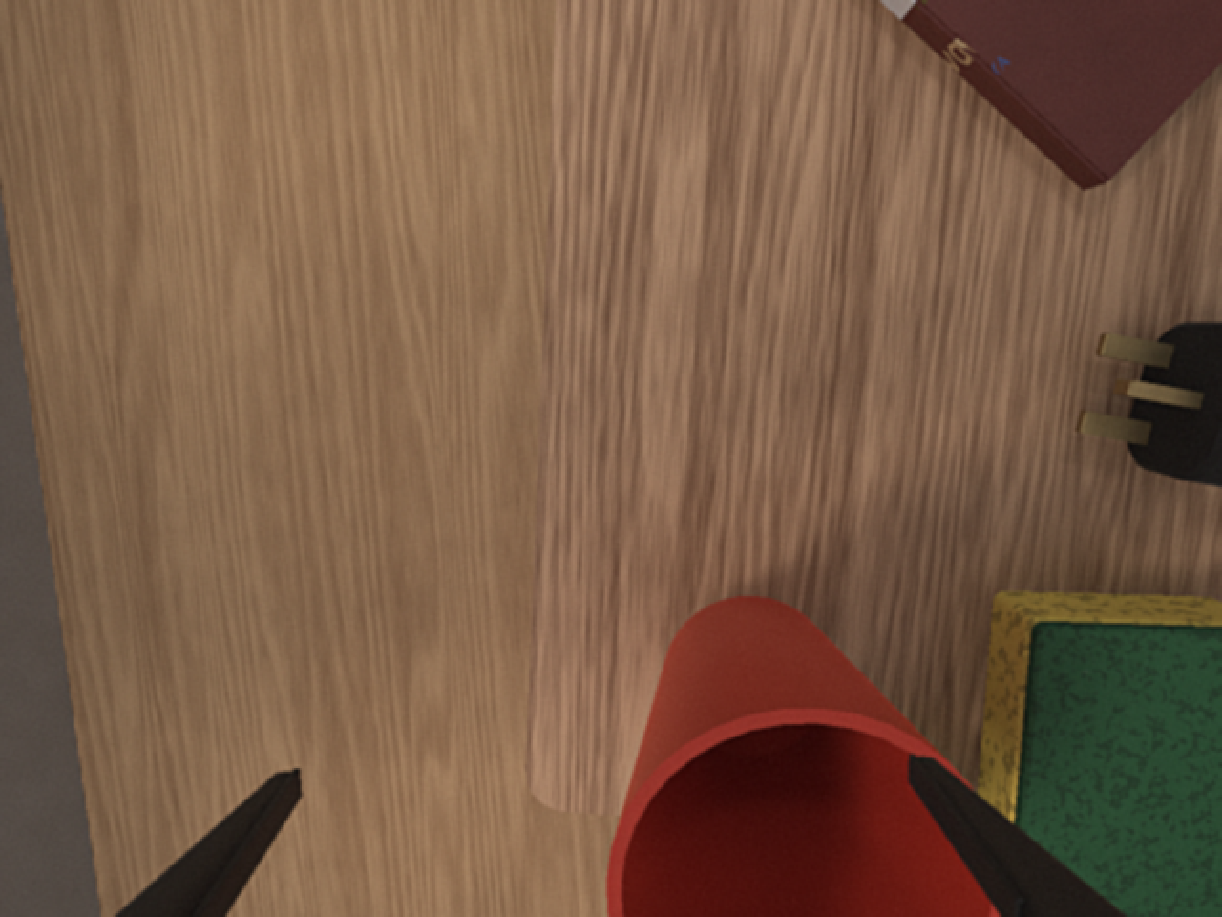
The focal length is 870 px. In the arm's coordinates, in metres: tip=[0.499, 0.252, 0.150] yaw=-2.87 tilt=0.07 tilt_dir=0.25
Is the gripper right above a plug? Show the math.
Plug: at (1169, 428)
Spot straight below the gripper: (631, 563)
Gap right in the image ≈ 0.147 m
Gap up in the image ≈ 0.042 m
Image right, in the arm's axes = (cos(yaw), sin(yaw)) = (cos(-2.87), sin(-2.87)) = (-0.963, -0.268)
Image up, in the arm's axes = (-sin(yaw), cos(yaw)) = (0.268, -0.963)
Move = gap right × image right + gap up × image up = 0.147 × (-0.963, -0.268) + 0.042 × (0.268, -0.963) = (-0.130, -0.080) m
Goal = tip + move = (0.499, 0.252) + (-0.130, -0.080) = (0.369, 0.172) m
Distance to move = √((-0.130)² + (-0.080)²) = 0.153 m
Lined up (within 0.02 m)? 0.153 ≥ 0.02, so no
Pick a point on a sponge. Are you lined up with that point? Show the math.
Sponge: at (1112, 742)
Spot straight below the gripper: (631, 563)
Gap right in the image ≈ 0.131 m
Gap up in the image ≈ -0.042 m
Image right, in the arm's axes = (cos(yaw), sin(yaw)) = (cos(-2.87), sin(-2.87)) = (-0.963, -0.268)
Image up, in the arm's axes = (-sin(yaw), cos(yaw)) = (0.268, -0.963)
Move = gap right × image right + gap up × image up = 0.131 × (-0.963, -0.268) + (-0.042) × (0.268, -0.963) = (-0.137, 0.005) m
Goal = tip + move = (0.499, 0.252) + (-0.137, 0.005) = (0.362, 0.257) m
Distance to move = √((-0.137)² + 0.005²) = 0.137 m
Lined up (within 0.02 m)? 0.137 ≥ 0.02, so no
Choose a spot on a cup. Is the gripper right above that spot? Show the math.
Cup: at (778, 786)
Spot straight below the gripper: (631, 563)
Gap right in the image ≈ 0.043 m
Gap up in the image ≈ -0.063 m
Image right, in the arm's axes = (cos(yaw), sin(yaw)) = (cos(-2.87), sin(-2.87)) = (-0.963, -0.268)
Image up, in the arm's axes = (-sin(yaw), cos(yaw)) = (0.268, -0.963)
Move = gap right × image right + gap up × image up = 0.043 × (-0.963, -0.268) + (-0.063) × (0.268, -0.963) = (-0.058, 0.049) m
Goal = tip + move = (0.499, 0.252) + (-0.058, 0.049) = (0.441, 0.301) m
Distance to move = √((-0.058)² + 0.049²) = 0.076 m
Lined up (within 0.02 m)? 0.076 ≥ 0.02, so no
